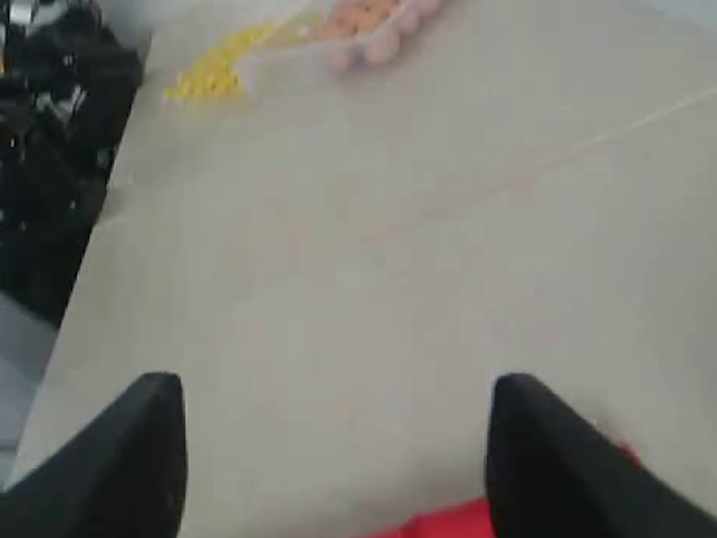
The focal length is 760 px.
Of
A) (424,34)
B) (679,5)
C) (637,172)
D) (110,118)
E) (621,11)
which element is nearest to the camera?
(637,172)

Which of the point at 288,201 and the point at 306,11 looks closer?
the point at 288,201

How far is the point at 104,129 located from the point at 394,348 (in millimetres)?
896

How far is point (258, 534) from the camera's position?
46.2 centimetres

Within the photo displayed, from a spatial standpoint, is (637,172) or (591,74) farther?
(591,74)

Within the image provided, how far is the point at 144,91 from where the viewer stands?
138.8 cm

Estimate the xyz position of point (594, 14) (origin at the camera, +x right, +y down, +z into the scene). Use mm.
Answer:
(267, -289, 860)

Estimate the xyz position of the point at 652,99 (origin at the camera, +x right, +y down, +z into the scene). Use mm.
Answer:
(257, -149, 671)

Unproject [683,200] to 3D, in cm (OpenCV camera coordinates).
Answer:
(23.1, -5.0, 55.1)

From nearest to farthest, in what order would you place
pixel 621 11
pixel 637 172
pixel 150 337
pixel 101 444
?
pixel 101 444 < pixel 637 172 < pixel 150 337 < pixel 621 11

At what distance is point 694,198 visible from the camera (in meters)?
0.548

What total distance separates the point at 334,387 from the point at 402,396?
5.6cm

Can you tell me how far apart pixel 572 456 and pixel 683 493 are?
327 millimetres

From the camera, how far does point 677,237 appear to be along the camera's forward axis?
1.717 feet

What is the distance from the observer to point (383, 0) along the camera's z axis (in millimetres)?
1138

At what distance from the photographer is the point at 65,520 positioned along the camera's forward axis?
7.7cm

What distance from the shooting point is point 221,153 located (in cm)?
97.5

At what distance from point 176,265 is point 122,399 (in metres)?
0.688

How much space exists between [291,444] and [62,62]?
0.973 m

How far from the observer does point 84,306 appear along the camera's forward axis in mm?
781

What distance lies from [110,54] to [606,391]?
1.153 metres

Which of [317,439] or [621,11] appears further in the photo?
[621,11]

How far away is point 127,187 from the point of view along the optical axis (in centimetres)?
101.7
